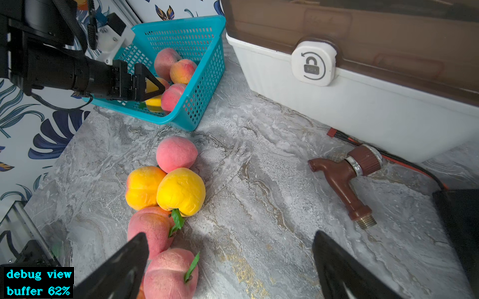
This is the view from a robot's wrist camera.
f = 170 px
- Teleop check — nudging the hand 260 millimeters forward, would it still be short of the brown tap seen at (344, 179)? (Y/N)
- N
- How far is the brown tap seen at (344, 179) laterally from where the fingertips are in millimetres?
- right: 160 millimeters
